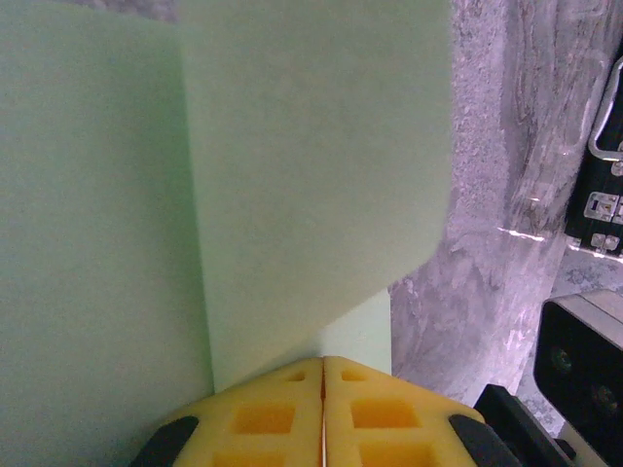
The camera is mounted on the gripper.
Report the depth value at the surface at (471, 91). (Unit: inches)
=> 5
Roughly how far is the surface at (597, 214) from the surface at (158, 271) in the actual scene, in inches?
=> 18
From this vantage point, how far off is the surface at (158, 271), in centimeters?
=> 6
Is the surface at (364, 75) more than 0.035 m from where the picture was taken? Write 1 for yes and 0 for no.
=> 1
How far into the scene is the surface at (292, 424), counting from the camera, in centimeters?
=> 6
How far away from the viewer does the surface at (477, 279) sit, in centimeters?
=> 20
